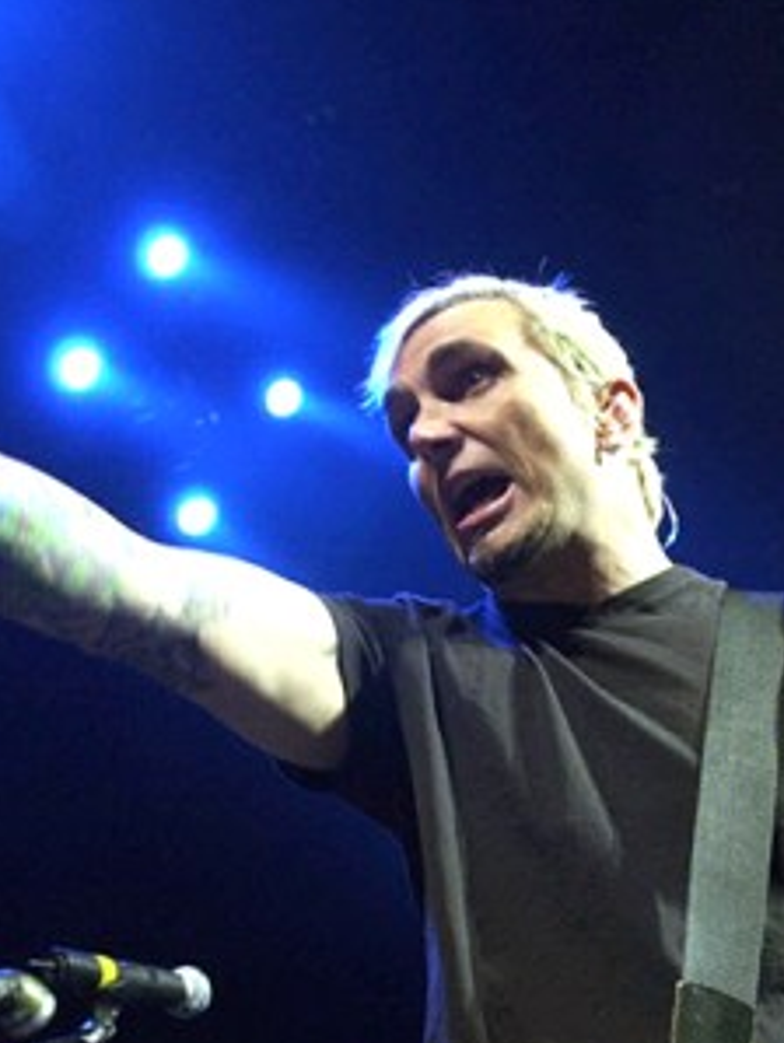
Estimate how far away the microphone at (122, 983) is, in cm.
271.1
